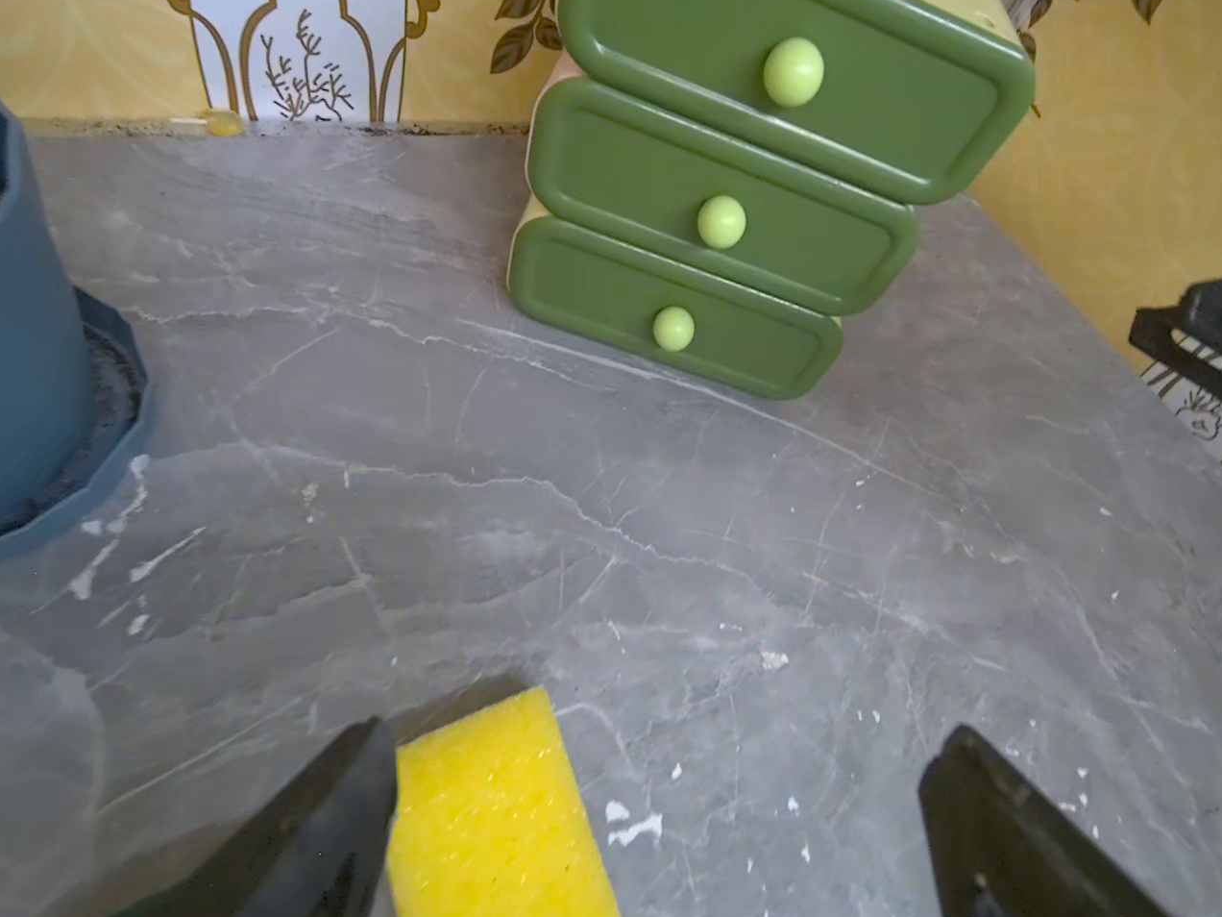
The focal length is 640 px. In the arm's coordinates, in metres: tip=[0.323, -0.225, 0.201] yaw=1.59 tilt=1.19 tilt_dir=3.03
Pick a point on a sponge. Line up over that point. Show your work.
Sponge: at (505, 904)
Going straight down, the gripper lands at: (489, 883)
Gap right in the image ~ 0.006 m
Gap up in the image ~ -0.006 m
Image right, in the arm's axes = (cos(yaw), sin(yaw)) = (cos(1.59), sin(1.59)) = (-0.019, 1.000)
Image up, in the arm's axes = (-sin(yaw), cos(yaw)) = (-1.000, -0.019)
Move = gap right * image right + gap up * image up = 0.006 * (-0.019, 1.000) + (-0.006) * (-1.000, -0.019) = (0.006, 0.006) m
Goal = tip + move = (0.323, -0.225) + (0.006, 0.006) = (0.329, -0.219) m
Length of the move = sqrt(0.006**2 + 0.006**2) = 0.008 m
Lined up already (within 0.02 m)? 0.008 < 0.02, so yes
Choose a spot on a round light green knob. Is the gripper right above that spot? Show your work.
Round light green knob: at (794, 62)
Going straight down, the gripper lands at: (489, 883)
Gap right in the image ~ 0.055 m
Gap up in the image ~ 0.232 m
Image right, in the arm's axes = (cos(yaw), sin(yaw)) = (cos(1.59), sin(1.59)) = (-0.019, 1.000)
Image up, in the arm's axes = (-sin(yaw), cos(yaw)) = (-1.000, -0.019)
Move = gap right * image right + gap up * image up = 0.055 * (-0.019, 1.000) + 0.232 * (-1.000, -0.019) = (-0.233, 0.051) m
Goal = tip + move = (0.323, -0.225) + (-0.233, 0.051) = (0.090, -0.174) m
Length of the move = sqrt((-0.233)**2 + 0.051**2) = 0.239 m
Lined up (within 0.02 m)? 0.239 >= 0.02, so no
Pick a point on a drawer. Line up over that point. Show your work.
Drawer: at (589, 283)
Going straight down, the gripper lands at: (489, 883)
Gap right in the image ~ 0.010 m
Gap up in the image ~ 0.260 m
Image right, in the arm's axes = (cos(yaw), sin(yaw)) = (cos(1.59), sin(1.59)) = (-0.019, 1.000)
Image up, in the arm's axes = (-sin(yaw), cos(yaw)) = (-1.000, -0.019)
Move = gap right * image right + gap up * image up = 0.010 * (-0.019, 1.000) + 0.260 * (-1.000, -0.019) = (-0.260, 0.005) m
Goal = tip + move = (0.323, -0.225) + (-0.260, 0.005) = (0.063, -0.220) m
Length of the move = sqrt((-0.260)**2 + 0.005**2) = 0.260 m
Lined up already (within 0.02 m)? 0.260 >= 0.02, so no
